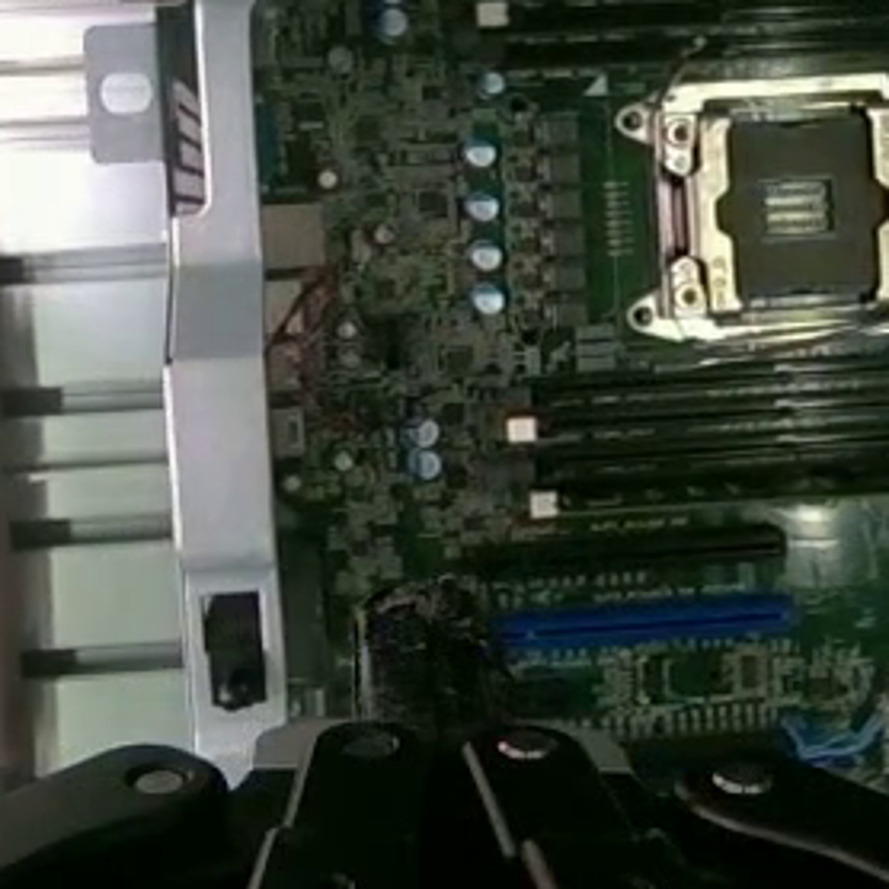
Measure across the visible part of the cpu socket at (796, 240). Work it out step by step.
Real size ≈ 7.4 cm
Edge pixels: (788, 79), (801, 338)
Size in the image = √((801 − 788)² + (338 − 79)²) = 259 px
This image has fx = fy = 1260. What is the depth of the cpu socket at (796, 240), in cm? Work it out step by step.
Distance = focal length × real size ÷ size in the image = 1260 × 7.4 ÷ 259 = 36.0 cm
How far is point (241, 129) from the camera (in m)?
0.223
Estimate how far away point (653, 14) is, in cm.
35.7
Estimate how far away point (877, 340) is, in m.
0.363
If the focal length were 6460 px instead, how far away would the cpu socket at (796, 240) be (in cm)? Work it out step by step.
Distance = focal length × real size ÷ size in the image = 6460 × 7.4 ÷ 259 = 184.6 cm
